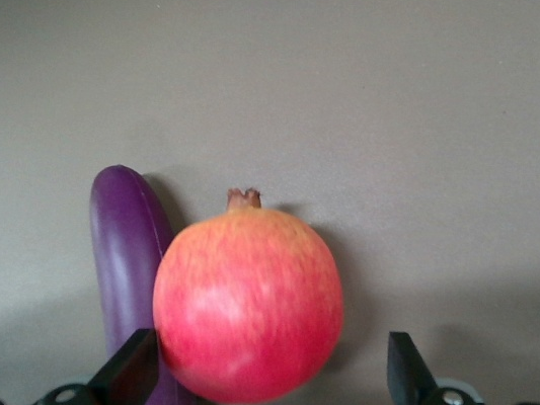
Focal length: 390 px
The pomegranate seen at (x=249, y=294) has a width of 76 mm.
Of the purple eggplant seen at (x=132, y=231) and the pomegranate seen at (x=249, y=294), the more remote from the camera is the purple eggplant.
